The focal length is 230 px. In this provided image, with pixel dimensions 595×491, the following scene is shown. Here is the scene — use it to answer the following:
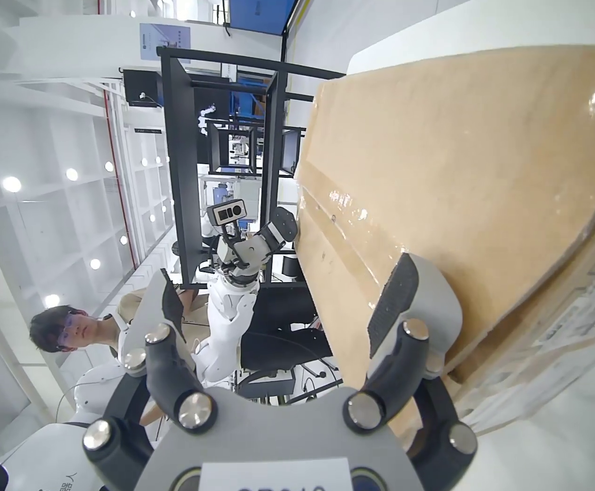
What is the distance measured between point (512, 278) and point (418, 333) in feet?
0.118

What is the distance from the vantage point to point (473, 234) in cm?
8.6

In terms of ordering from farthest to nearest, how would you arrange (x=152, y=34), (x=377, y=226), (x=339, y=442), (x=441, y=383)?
(x=152, y=34)
(x=377, y=226)
(x=441, y=383)
(x=339, y=442)

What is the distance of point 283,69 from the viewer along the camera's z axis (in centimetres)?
62.1

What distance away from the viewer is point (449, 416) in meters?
0.066

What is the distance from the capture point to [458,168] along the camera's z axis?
0.317 ft

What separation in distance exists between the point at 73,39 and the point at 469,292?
3.709m

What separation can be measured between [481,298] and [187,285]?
0.880 metres

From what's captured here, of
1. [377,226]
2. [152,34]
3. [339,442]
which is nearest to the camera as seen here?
[339,442]

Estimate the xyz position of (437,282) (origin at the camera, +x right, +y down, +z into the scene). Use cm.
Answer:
(5.2, 1.4, 8.4)

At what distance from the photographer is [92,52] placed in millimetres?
2047

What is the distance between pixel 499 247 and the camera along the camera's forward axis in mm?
76

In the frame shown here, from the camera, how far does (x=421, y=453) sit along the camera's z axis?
0.060m

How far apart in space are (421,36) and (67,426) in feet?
2.876

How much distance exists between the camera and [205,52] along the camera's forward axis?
0.561 metres

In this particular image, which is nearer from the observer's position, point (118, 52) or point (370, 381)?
point (370, 381)

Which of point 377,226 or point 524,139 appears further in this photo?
point 377,226

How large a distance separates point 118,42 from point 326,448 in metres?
3.499

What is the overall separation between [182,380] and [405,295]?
0.257ft

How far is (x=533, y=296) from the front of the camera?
0.072 metres

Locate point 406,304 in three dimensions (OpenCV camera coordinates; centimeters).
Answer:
(3.9, 2.2, 8.2)

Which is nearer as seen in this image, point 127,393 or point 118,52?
point 127,393

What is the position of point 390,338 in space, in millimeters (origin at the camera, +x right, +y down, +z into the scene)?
(31, 32, 76)
